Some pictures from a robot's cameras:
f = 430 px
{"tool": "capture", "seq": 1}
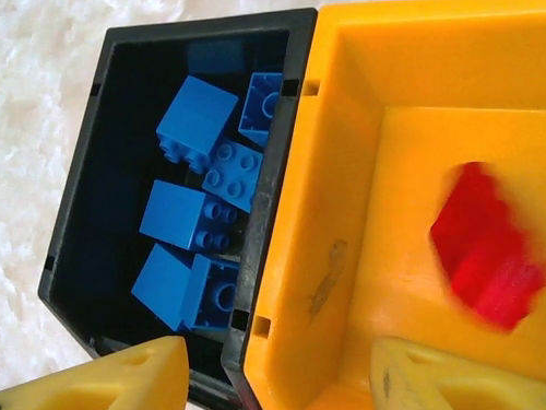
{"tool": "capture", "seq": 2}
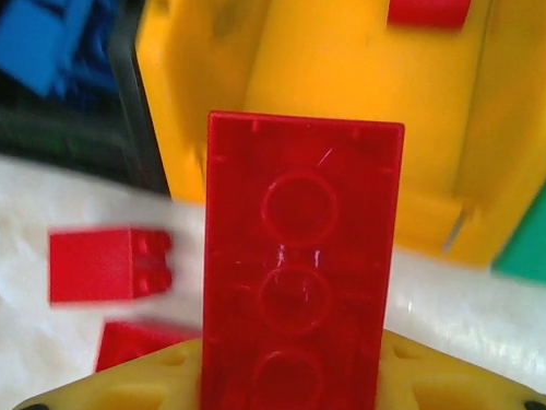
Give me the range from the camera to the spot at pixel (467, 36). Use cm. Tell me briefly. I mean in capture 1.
About 14.6 centimeters.
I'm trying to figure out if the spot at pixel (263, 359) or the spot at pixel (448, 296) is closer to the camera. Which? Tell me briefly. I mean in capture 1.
Looks like the spot at pixel (263, 359).
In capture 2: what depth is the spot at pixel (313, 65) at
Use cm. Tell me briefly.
19.5 centimeters from the camera.
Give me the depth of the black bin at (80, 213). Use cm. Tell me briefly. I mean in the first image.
Roughly 21.4 centimeters.
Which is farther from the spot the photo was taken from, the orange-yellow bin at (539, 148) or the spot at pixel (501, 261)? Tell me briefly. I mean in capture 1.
Looks like the orange-yellow bin at (539, 148).
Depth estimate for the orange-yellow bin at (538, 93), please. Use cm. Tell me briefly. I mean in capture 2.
Its depth is about 11.0 centimeters.
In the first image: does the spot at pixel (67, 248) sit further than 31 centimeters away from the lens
no
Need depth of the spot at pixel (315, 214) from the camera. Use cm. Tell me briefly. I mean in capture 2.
I'd estimate 7.2 centimeters.
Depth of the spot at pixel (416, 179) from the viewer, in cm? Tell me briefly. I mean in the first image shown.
Depth: 21.1 centimeters.
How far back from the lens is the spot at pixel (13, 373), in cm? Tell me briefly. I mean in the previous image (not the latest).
Maybe 32.4 centimeters.
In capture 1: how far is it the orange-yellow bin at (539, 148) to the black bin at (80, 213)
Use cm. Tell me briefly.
Around 21.9 centimeters, point to point.
